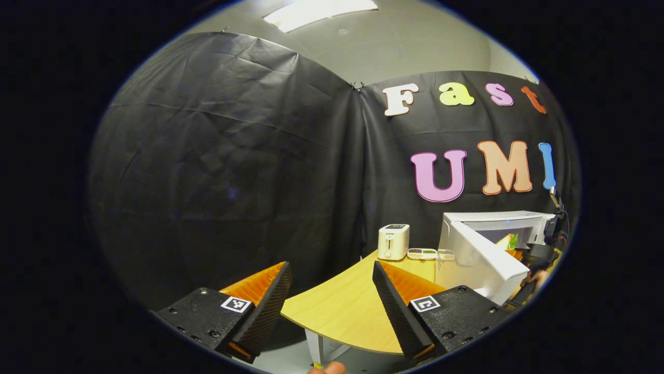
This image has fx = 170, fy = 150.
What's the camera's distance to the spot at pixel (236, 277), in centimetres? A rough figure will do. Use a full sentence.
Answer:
The camera is separated from the spot at pixel (236, 277) by 40 centimetres.
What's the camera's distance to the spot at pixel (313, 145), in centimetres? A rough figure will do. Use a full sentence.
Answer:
The camera is separated from the spot at pixel (313, 145) by 69 centimetres.
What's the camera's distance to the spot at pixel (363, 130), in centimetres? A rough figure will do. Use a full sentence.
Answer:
The camera is separated from the spot at pixel (363, 130) by 101 centimetres.
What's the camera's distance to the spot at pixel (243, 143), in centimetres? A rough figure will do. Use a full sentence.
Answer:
The camera is separated from the spot at pixel (243, 143) by 47 centimetres.
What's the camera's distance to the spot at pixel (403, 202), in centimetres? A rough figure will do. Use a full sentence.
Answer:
The camera is separated from the spot at pixel (403, 202) by 86 centimetres.
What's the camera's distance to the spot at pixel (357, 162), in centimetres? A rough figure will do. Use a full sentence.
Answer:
The camera is separated from the spot at pixel (357, 162) by 93 centimetres.
